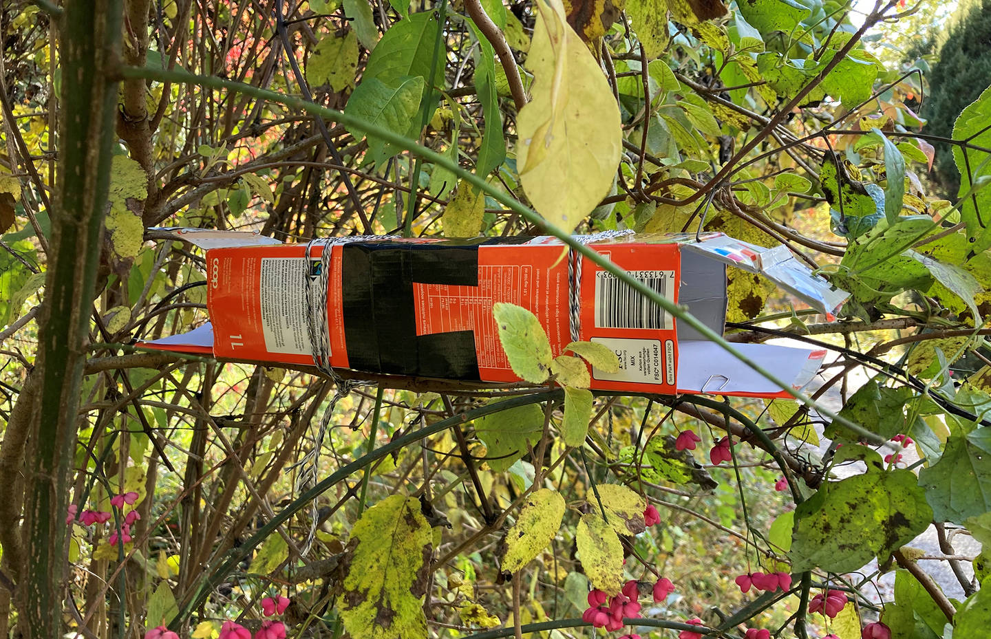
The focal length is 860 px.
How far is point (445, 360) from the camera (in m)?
0.433
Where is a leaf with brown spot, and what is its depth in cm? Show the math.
Position in the image: (858, 520)
Endpoints: (788, 553), (923, 492)
Apparent size = sqrt((923 - 788)^2 + (553 - 492)^2) = 148 px
Real size ≈ 7.3 cm
Depth = focal length * real size / apparent size = 860 * 7.3 / 148 = 42.4 cm
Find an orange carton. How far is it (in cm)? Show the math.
Position in the image: (458, 306)
Endpoints: (155, 341), (835, 306)
Apparent size = sqrt((835 - 155)^2 + (341 - 306)^2) = 681 px
Real size ≈ 33.5 cm
Depth = focal length * real size / apparent size = 860 * 33.5 / 681 = 42.3 cm
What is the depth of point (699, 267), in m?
0.416
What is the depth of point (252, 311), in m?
0.465
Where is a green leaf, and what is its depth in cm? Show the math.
Position in the image: (488, 111)
Endpoints: (474, 26), (491, 170)
Apparent size = sqrt((491 - 474)^2 + (170 - 26)^2) = 145 px
Real size ≈ 8.0 cm
Depth = focal length * real size / apparent size = 860 * 8.0 / 145 = 47.4 cm
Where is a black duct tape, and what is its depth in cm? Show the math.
Position in the image: (396, 306)
Endpoints: (387, 371), (426, 243)
Apparent size = sqrt((426 - 387)^2 + (371 - 243)^2) = 134 px
Real size ≈ 6.8 cm
Depth = focal length * real size / apparent size = 860 * 6.8 / 134 = 43.6 cm
